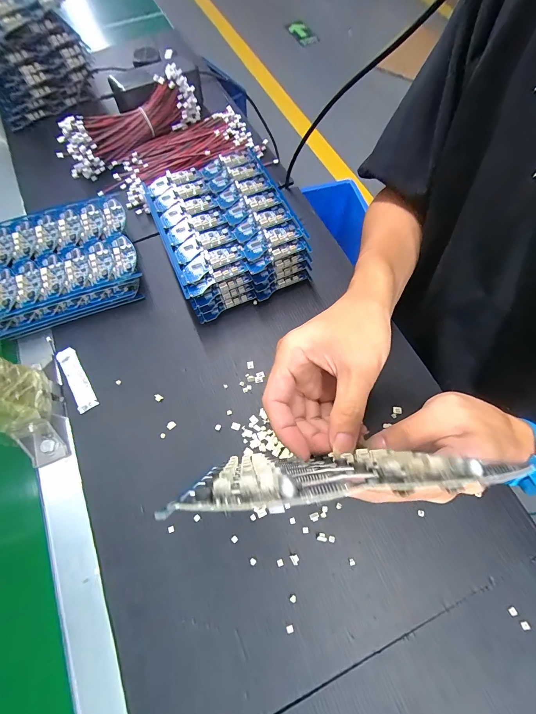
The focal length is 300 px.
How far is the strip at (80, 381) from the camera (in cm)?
32.6
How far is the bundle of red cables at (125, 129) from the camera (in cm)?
43.4
